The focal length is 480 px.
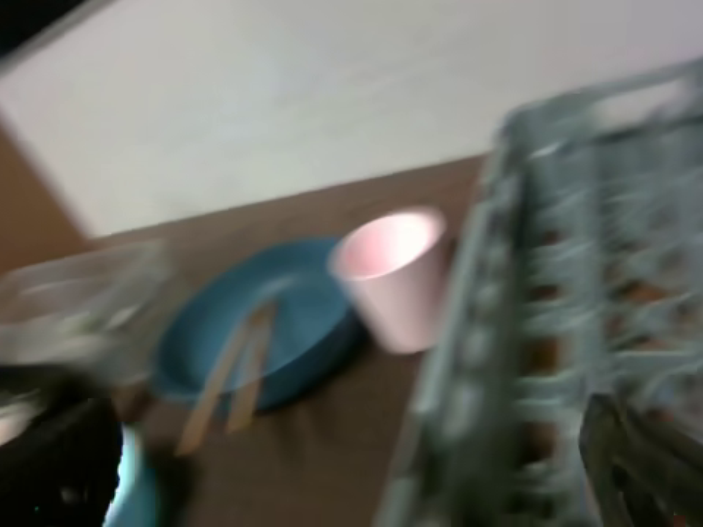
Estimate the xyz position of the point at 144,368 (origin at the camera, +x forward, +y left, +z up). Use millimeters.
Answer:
(473, 209, -105)

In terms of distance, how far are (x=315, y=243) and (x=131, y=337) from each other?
7.94 inches

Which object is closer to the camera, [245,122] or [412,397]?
[412,397]

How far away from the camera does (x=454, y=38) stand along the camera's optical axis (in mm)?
543

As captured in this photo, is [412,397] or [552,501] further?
[412,397]

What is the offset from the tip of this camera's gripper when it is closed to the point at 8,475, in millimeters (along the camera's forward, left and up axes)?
(-27, 48, 4)

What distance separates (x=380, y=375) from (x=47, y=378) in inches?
16.82

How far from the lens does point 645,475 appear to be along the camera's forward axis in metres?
0.076

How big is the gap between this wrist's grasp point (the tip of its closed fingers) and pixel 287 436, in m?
0.258

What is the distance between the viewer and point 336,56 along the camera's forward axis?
1.997 ft

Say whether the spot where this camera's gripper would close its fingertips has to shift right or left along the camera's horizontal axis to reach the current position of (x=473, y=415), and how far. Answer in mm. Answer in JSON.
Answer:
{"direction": "right", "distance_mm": 56}

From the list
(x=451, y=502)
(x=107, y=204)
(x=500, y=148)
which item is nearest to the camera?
(x=451, y=502)

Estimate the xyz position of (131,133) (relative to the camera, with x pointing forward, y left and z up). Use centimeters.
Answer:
(82.9, 39.1, 23.0)

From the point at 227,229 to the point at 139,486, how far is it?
49.0 cm

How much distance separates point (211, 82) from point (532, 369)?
2.034 ft

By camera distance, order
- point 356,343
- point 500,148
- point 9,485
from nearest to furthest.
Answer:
point 9,485
point 500,148
point 356,343

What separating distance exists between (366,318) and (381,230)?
0.076 metres

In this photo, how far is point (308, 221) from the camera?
0.634m

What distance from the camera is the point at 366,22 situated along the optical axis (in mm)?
569

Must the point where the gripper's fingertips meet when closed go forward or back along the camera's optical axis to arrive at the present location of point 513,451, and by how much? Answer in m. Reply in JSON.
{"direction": "forward", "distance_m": 0.146}

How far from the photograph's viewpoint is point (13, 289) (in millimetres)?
636

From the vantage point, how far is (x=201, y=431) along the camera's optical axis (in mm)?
373

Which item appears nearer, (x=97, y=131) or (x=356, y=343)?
(x=356, y=343)

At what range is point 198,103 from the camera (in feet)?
2.409

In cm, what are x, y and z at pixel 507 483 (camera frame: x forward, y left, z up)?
(22.7, -7.4, -10.5)

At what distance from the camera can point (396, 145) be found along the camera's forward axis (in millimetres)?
652

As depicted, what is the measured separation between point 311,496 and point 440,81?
484mm
